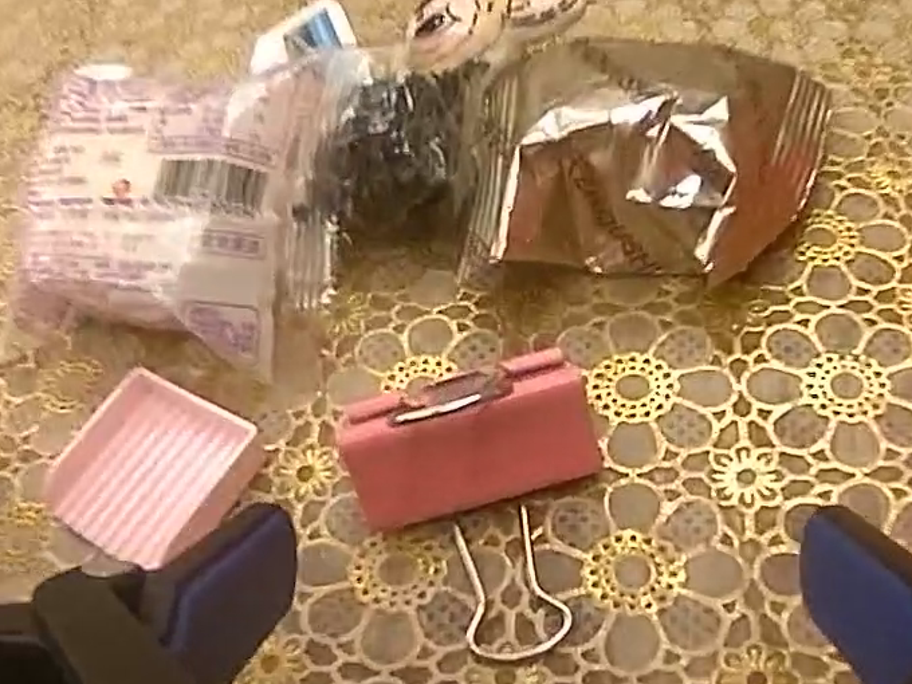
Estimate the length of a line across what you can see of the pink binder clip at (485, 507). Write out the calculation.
Physical size ≈ 6.0 cm
Edges: (449, 377), (528, 660)
Size in pixels = √((528 − 449)² + (660 − 377)²) = 294 px
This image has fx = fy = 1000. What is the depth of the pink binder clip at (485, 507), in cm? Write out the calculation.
Distance = focal length × physical size / size in pixels = 1000 × 6.0 / 294 = 20.4 cm
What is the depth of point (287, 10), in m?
0.360
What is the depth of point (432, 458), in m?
0.201
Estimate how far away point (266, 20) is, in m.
0.355
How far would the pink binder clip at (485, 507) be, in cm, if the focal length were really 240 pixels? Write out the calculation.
Distance = focal length × physical size / size in pixels = 240 × 6.0 / 294 = 4.9 cm
